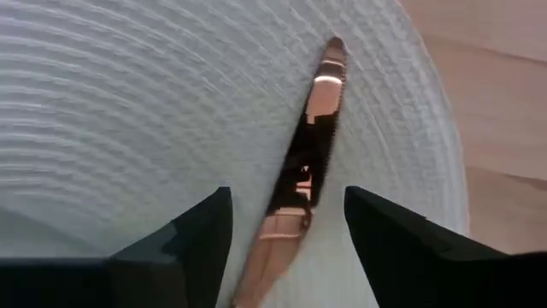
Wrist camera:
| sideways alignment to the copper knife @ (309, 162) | Right 4mm |
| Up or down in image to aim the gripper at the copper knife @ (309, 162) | Up |
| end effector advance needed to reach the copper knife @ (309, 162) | 8mm |
